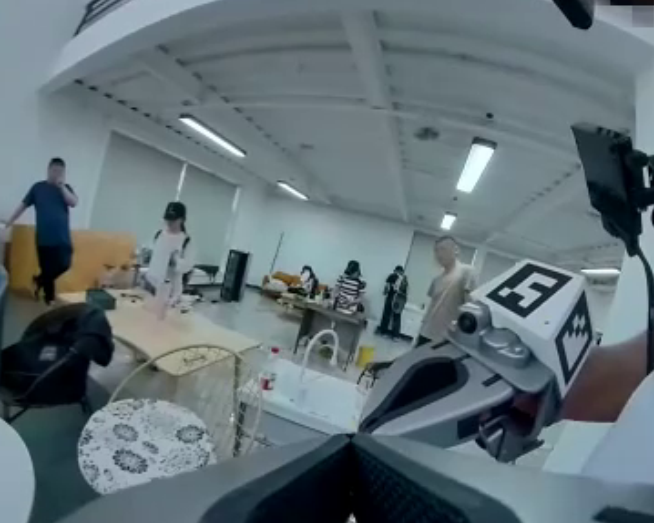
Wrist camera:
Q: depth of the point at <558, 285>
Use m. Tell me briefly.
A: The point at <558, 285> is at a depth of 0.158 m.
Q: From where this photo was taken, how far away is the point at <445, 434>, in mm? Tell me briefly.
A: From the viewpoint of this photo, the point at <445, 434> is 140 mm away.
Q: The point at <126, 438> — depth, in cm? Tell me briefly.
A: The distance from the camera to the point at <126, 438> is 63.1 cm.
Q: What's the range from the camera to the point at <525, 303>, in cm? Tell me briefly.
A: Looking through the camera, the point at <525, 303> is about 16.6 cm away.
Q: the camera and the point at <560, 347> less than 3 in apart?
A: No
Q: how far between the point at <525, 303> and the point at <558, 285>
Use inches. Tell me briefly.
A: From the point at <525, 303> to the point at <558, 285> it is 1.1 in.
